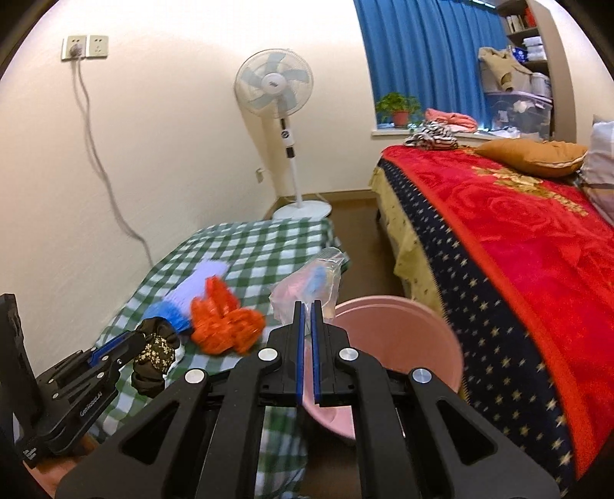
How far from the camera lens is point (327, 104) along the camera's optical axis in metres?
1.355

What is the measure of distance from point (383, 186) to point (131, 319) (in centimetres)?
101.7

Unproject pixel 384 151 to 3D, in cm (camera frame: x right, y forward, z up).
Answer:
(37.6, 101.4, 48.3)

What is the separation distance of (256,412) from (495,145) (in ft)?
3.412

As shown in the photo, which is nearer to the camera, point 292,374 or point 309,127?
point 292,374

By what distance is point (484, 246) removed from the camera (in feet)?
0.853

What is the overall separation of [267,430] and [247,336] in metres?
0.140

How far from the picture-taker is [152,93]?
51.1 cm

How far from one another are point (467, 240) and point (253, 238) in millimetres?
546

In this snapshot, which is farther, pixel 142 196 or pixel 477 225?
pixel 142 196

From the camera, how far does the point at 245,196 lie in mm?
1240

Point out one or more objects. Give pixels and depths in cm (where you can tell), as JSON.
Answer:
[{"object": "clear plastic bag", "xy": [311, 286]}, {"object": "pink bin", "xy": [407, 338], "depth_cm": 38.7}, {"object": "standing fan", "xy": [274, 88], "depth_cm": 104.5}]

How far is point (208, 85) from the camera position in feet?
2.680

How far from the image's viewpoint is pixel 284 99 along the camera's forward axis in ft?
3.771

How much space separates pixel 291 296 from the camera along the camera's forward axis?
0.156m

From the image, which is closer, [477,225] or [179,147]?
[477,225]

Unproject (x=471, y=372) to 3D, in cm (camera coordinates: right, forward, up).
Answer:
(21.6, 22.3, -15.8)

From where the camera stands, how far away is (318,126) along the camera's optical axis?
4.741ft
